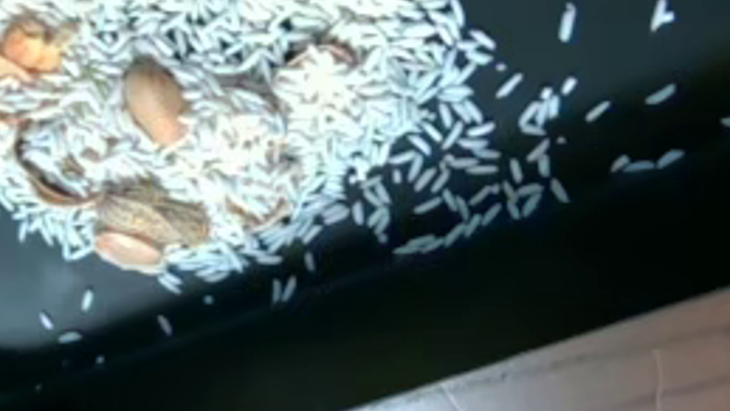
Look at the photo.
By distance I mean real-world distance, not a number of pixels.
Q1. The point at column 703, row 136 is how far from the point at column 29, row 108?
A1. 15.7 cm

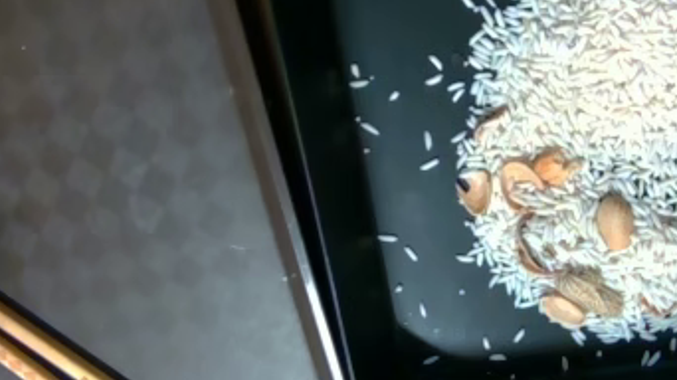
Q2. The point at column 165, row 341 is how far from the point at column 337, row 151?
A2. 11.0 cm

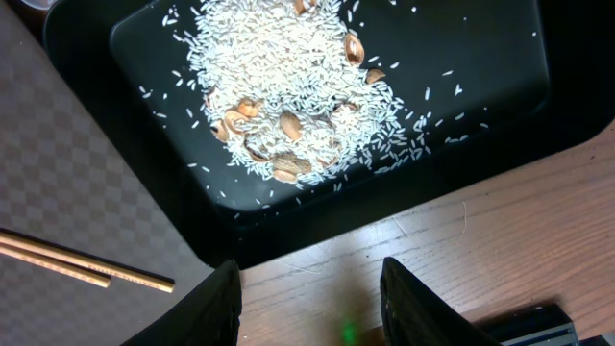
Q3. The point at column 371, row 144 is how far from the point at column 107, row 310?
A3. 29.3 cm

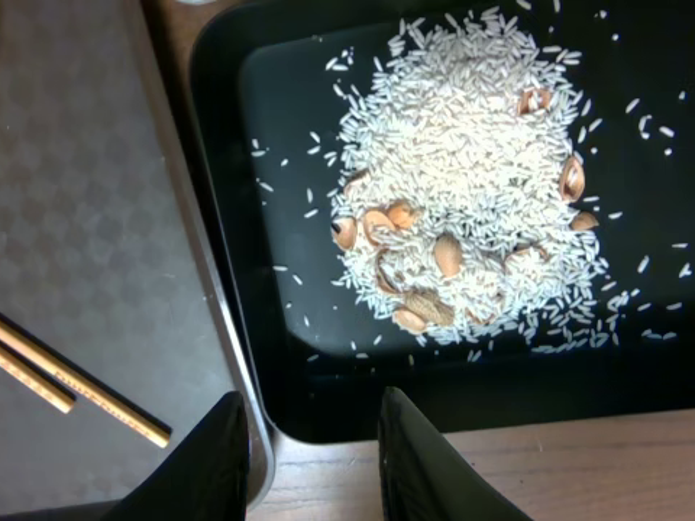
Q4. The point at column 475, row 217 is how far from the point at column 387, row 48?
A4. 8.6 cm

